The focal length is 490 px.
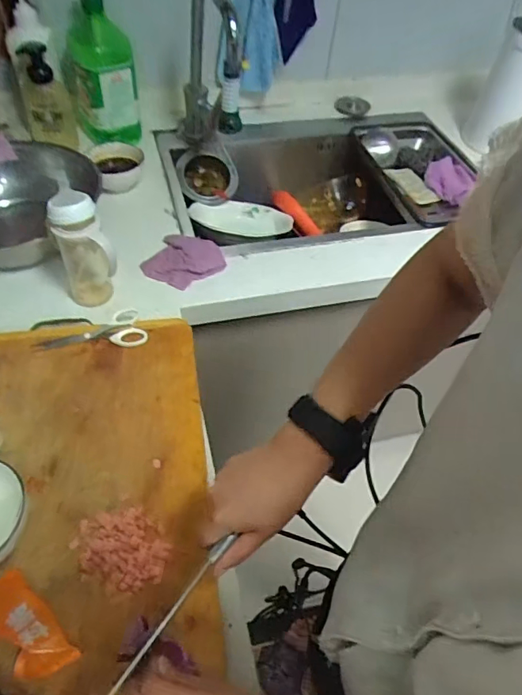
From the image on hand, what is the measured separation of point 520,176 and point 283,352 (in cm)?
75.1

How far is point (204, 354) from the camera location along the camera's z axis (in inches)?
39.12

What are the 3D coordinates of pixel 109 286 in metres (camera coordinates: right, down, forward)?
(-0.232, -0.093, 0.745)

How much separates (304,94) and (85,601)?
1004 millimetres

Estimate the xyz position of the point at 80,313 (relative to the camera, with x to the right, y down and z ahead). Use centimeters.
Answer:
(-27.5, -5.2, 73.8)

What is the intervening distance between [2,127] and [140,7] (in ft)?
1.053

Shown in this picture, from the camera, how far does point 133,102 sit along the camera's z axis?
35.91 inches

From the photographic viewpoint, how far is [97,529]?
0.509 metres

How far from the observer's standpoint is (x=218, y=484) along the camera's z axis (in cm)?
41.1

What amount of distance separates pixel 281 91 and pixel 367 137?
0.207m

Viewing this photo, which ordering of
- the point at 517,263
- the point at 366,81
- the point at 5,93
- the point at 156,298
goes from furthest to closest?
the point at 366,81 → the point at 5,93 → the point at 156,298 → the point at 517,263

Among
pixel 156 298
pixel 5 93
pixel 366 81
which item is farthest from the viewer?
pixel 366 81

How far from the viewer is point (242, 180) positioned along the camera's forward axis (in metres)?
1.027

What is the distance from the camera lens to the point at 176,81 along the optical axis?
3.238 feet

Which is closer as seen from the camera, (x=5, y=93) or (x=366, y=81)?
(x=5, y=93)

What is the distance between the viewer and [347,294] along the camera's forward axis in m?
0.851

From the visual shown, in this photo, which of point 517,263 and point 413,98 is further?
point 413,98

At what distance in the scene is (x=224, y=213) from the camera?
99.9cm

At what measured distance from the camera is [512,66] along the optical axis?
0.930 metres

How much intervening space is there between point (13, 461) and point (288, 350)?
60.2 centimetres

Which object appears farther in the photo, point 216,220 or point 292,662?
point 292,662

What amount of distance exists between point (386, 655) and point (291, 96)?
1026 mm

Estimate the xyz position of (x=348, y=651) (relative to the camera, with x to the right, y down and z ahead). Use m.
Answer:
(0.060, 0.207, 0.336)
